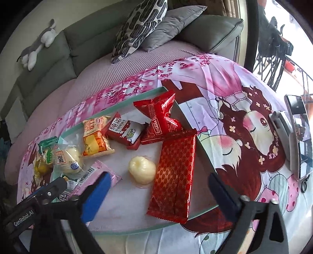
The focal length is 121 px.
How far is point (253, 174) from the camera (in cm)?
13.4
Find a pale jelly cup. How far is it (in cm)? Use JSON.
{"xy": [143, 170], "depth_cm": 14.6}
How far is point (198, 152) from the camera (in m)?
0.163
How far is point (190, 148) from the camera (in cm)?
14.9
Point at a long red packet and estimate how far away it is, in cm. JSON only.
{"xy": [174, 176], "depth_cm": 14.3}
